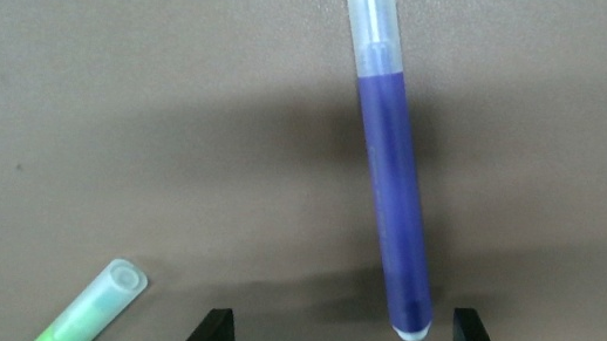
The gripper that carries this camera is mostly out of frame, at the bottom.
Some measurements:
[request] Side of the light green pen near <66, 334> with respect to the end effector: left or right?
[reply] left
